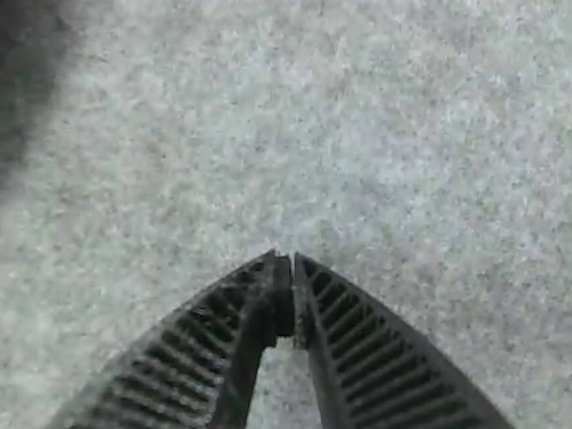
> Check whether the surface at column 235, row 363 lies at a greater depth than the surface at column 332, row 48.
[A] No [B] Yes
A
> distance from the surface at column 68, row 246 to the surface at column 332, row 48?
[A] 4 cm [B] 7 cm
B
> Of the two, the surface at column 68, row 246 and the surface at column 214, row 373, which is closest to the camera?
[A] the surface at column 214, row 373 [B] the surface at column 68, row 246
A
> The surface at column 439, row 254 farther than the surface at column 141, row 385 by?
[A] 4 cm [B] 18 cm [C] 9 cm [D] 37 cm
A
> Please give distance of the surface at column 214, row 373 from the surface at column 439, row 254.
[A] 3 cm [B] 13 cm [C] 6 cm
C
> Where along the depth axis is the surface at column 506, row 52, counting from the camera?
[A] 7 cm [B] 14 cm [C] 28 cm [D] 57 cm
B
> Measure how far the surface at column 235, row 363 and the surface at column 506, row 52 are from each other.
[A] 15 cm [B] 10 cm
B
